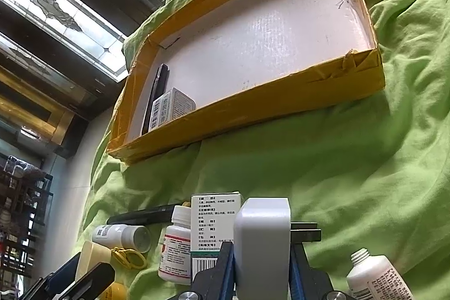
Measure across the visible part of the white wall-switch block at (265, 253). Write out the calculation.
True size ≈ 2.3 cm
Endpoints: (234, 253), (289, 253)
Apparent size = 289 - 234 = 55 px
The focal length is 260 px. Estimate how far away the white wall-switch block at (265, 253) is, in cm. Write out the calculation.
Depth = focal length · true size / apparent size = 260 · 2.3 / 55 = 10.9 cm
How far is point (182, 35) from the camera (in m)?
0.341
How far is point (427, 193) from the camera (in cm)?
10.8
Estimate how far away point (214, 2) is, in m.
0.290
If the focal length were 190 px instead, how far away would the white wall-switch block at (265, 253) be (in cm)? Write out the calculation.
Depth = focal length · true size / apparent size = 190 · 2.3 / 55 = 7.9 cm
